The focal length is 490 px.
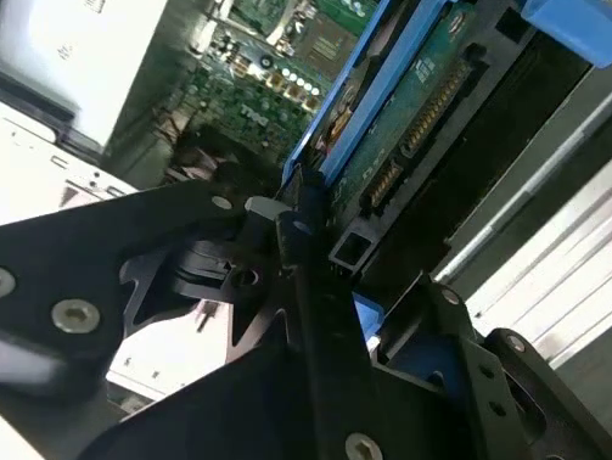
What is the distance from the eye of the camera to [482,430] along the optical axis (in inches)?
2.96

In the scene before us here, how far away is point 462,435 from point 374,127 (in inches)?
3.45

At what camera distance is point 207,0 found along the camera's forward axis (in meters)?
0.361

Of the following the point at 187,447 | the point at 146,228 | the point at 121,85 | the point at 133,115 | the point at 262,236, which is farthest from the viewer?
the point at 133,115

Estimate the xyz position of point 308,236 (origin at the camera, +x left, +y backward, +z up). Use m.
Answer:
(-0.001, -0.114, -0.002)

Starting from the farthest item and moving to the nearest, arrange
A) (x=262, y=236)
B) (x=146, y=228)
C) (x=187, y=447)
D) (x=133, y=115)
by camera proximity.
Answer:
(x=133, y=115) > (x=262, y=236) > (x=146, y=228) > (x=187, y=447)

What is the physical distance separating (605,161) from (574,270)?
11.22 inches

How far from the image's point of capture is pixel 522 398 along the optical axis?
104 millimetres

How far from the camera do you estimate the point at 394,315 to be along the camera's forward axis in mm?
127

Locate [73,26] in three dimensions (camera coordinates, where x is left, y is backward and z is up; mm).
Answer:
(131, -277, 115)

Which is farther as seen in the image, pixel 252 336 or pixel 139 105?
pixel 139 105

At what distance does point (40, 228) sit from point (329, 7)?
0.364 meters

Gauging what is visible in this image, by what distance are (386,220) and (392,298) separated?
2.3cm

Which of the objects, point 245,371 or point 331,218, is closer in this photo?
point 245,371

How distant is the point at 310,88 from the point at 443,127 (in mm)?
333

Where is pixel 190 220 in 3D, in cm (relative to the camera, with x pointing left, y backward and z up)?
(2.4, -10.2, 0.2)

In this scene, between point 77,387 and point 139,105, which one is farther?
point 139,105

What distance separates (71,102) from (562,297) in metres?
0.519

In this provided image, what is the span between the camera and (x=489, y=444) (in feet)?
0.238

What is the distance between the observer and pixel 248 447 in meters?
0.064

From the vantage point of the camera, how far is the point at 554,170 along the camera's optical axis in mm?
283

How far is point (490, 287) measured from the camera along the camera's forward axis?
53.7 centimetres

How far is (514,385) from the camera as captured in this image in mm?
106
